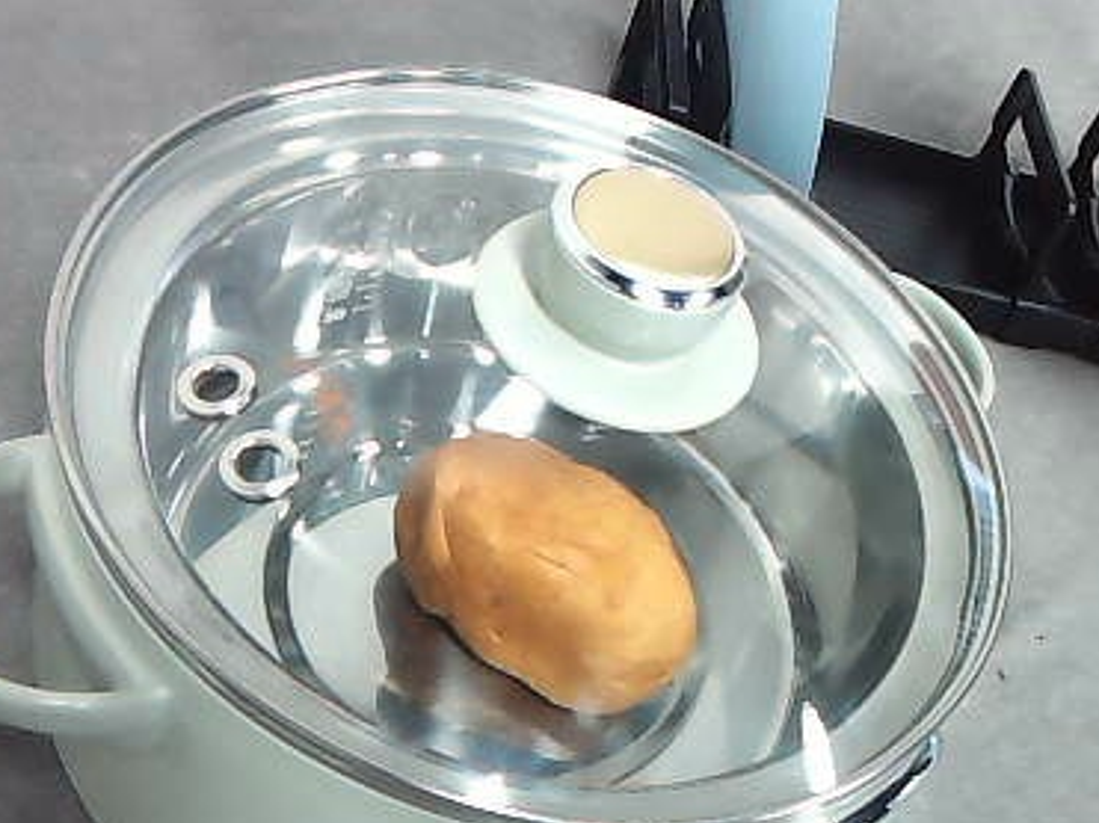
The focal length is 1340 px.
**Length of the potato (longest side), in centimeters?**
9.1 centimetres.

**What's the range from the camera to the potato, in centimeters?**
35.6 centimetres.

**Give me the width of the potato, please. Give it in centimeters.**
6.2 centimetres.

